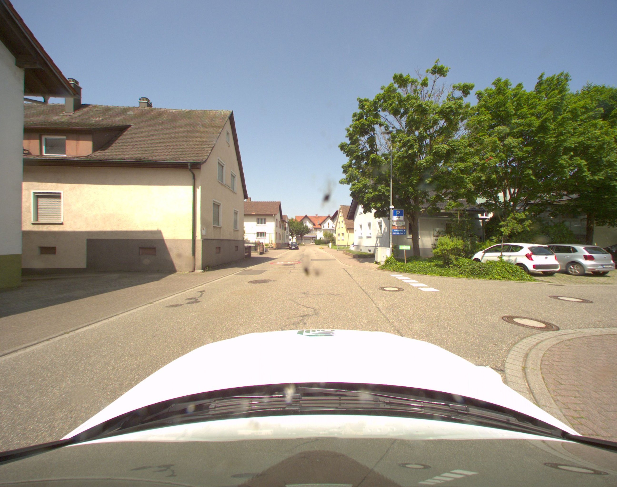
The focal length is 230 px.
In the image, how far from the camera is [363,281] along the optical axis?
29.0 feet

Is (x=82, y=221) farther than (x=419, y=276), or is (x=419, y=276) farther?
(x=82, y=221)

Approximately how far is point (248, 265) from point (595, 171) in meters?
20.3

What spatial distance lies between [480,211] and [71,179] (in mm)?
28610

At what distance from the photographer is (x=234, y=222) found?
17592mm

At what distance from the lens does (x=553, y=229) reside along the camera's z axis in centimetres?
1508

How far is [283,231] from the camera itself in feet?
197

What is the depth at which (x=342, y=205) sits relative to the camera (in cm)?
5270

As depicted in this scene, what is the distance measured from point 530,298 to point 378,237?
638 inches

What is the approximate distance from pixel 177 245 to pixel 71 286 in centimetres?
422

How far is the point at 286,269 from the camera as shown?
13.2m

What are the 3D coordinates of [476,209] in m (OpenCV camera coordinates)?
(14.67, -2.91, 20.67)

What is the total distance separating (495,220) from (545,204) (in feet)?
13.7

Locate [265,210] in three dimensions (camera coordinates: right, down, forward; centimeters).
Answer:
(-855, -563, 4176)

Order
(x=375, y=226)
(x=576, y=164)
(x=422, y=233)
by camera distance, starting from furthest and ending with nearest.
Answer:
1. (x=375, y=226)
2. (x=422, y=233)
3. (x=576, y=164)

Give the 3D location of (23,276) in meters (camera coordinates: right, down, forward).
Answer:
(-9.47, 1.10, 7.57)

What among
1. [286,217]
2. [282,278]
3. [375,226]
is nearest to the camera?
[282,278]

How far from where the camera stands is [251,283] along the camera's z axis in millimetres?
8882

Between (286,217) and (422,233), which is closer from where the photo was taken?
(422,233)

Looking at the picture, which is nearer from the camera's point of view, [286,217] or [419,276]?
[419,276]

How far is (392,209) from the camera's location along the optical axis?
50.1 ft

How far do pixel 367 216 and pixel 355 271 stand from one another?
14.0 meters

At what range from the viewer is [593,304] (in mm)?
5575
